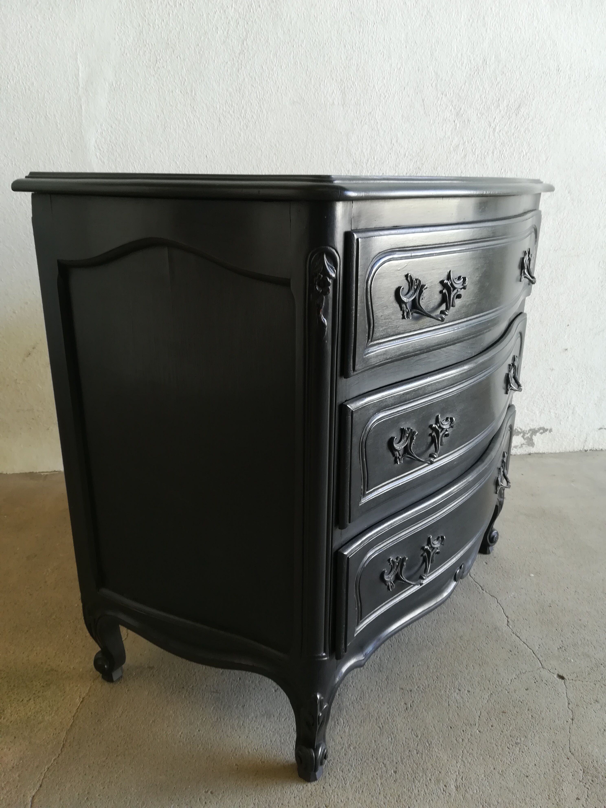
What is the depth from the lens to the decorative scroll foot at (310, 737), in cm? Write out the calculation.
Opposite edges: (314, 693), (309, 781)
True size parallel to the image plane ≈ 12.7 cm
Size in the image = √((314 − 309)² + (781 − 693)²) = 88 px
Focal length ≈ 610 px
Depth = focal length × true size ÷ size in the image = 610 × 12.7 ÷ 88 = 88.0 cm
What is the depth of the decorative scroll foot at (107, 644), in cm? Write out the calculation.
Opposite edges: (103, 615), (113, 682)
True size parallel to the image plane ≈ 11.6 cm
Size in the image = √((113 − 103)² + (682 − 615)²) = 68 px
Depth = focal length × true size ÷ size in the image = 610 × 11.6 ÷ 68 = 104.1 cm
